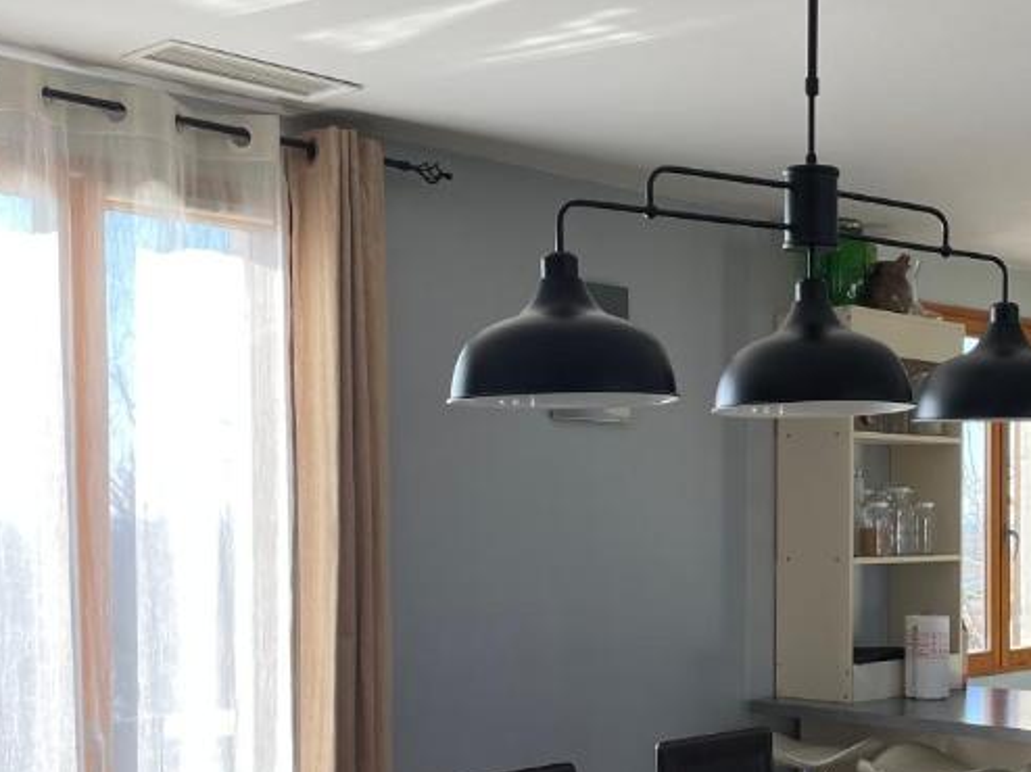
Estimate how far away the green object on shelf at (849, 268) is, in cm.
507.4
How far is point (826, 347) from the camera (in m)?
2.50
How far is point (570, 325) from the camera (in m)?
2.40
